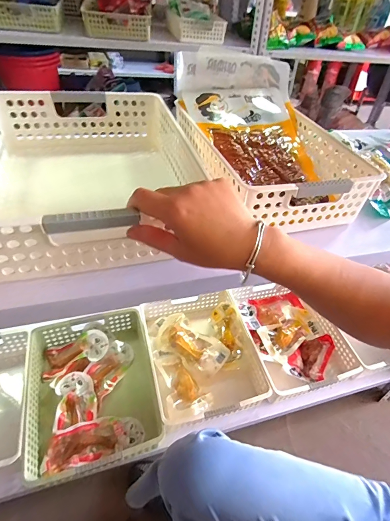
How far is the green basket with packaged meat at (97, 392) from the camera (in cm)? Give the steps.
Edges: (93, 315), (93, 470)
True size ≈ 36.5 cm
Apparent size = 470 − 315 = 155 px
Focal length ≈ 320 px
Depth = focal length × true size ÷ apparent size = 320 × 36.5 ÷ 155 = 75.4 cm
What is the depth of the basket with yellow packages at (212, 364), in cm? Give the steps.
Edges: (195, 295), (220, 414)
True size ≈ 31.9 cm
Apparent size = √((220 − 195)² + (414 − 295)²) = 122 px
Depth = focal length × true size ÷ apparent size = 320 × 31.9 ÷ 122 = 83.7 cm
